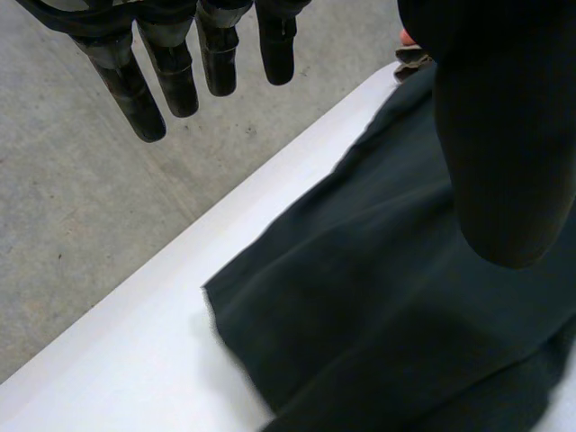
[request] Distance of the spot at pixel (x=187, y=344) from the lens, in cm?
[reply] 32.1 centimeters
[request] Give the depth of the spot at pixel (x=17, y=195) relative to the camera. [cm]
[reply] 53.5 centimeters
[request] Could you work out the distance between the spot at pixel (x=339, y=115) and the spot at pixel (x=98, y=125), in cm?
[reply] 45.6 centimeters
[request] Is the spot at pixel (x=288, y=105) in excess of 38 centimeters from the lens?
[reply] yep
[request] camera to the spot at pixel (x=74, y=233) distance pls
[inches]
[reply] 22.8 inches
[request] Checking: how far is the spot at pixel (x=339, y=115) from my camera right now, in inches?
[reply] 29.2 inches
